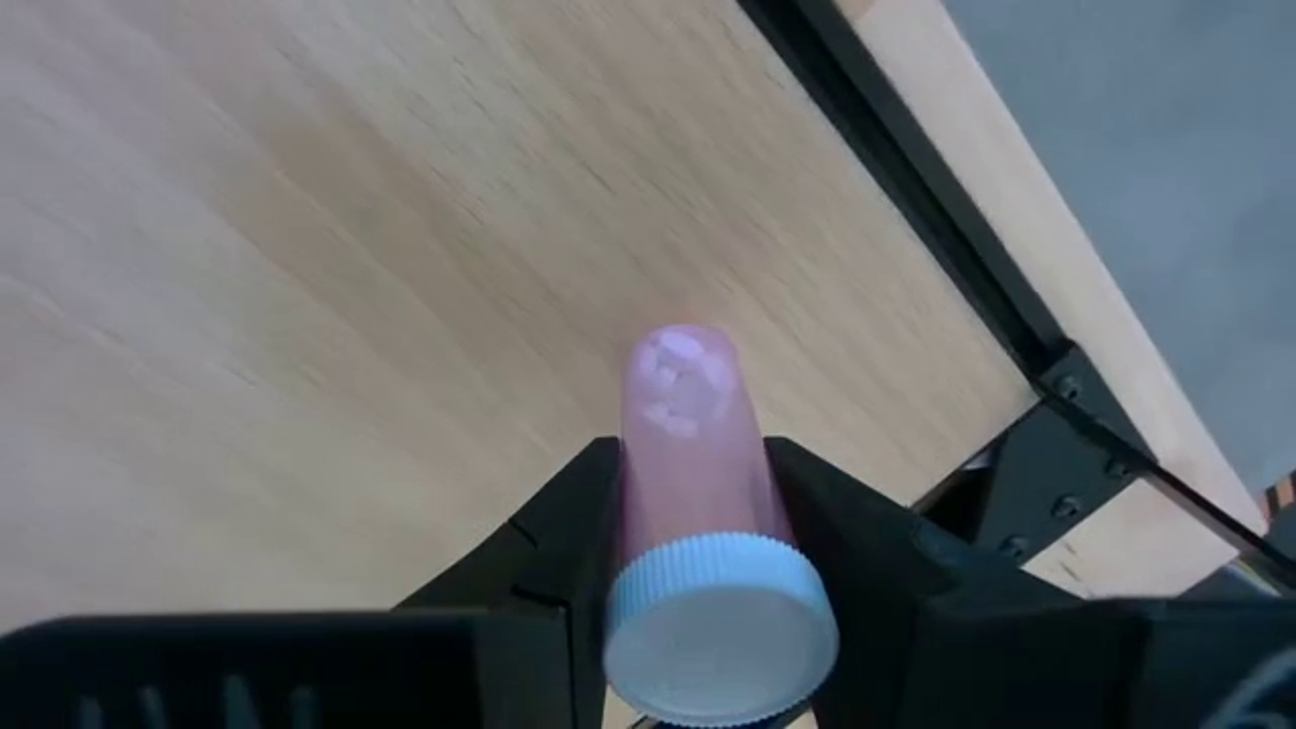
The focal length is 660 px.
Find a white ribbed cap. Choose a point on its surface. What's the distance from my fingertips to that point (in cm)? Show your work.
Where the fingertips would meet: pixel (708, 475), depth ≈ 10.9 cm
White ribbed cap: pixel (721, 626), depth ≈ 7.2 cm
Forward = object depth − fingertip depth = 7.2 − 10.9 = -3.7 cm
Right of the fingertips ≈ -0.2 cm
Down from the fingertips ≈ 1.0 cm
Straight-line distance = √(forward² + right² + down²) = √((-3.7)² + (-0.2)² + 1.0²) = 3.8 cm
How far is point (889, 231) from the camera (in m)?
0.13
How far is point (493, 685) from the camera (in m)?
0.04
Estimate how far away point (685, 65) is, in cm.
11.0
